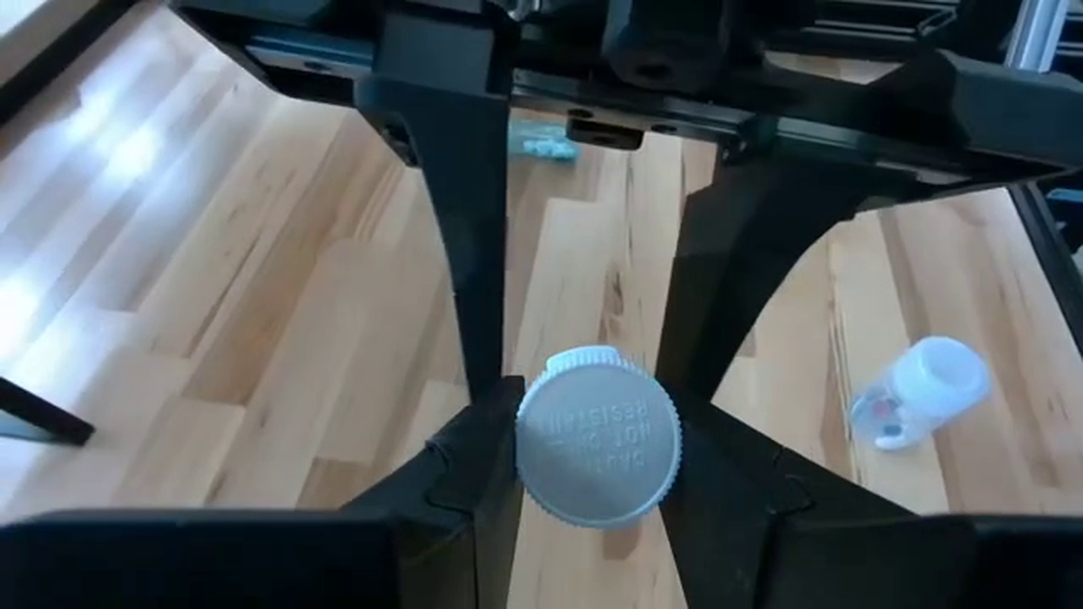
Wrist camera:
Suppose a caption reads 'the white cap located at (x=596, y=423) appears on the right side of the bottle located at (x=934, y=383)'. Is the caption correct?
A: yes B: no
Answer: B: no
Suppose a robot labels objects in order along a horizontal pass, and the white cap located at (x=596, y=423) gets an earlier label than the bottle located at (x=934, y=383). Did it start at the right or left?
A: left B: right
Answer: A: left
Would the bottle located at (x=934, y=383) need a longer hook than the white cap located at (x=596, y=423) to pull it in to the camera?
A: no B: yes
Answer: B: yes
